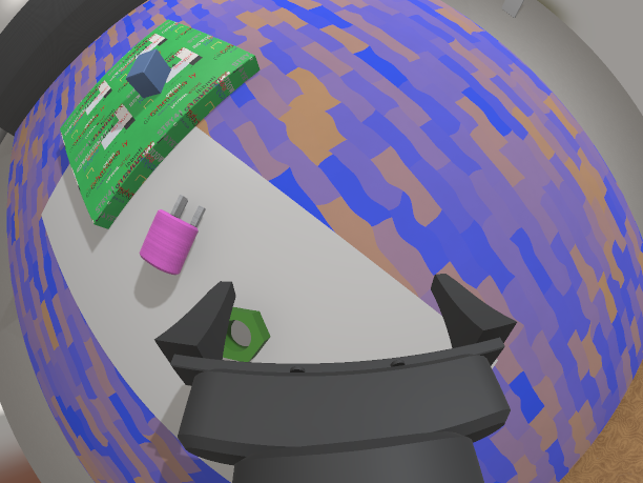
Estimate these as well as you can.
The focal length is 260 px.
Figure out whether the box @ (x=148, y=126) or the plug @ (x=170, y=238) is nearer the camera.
the plug
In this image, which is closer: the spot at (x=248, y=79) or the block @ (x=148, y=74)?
the block @ (x=148, y=74)
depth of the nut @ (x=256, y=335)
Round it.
18 cm
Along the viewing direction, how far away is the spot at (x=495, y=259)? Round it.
20 cm
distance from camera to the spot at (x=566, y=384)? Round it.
17 cm
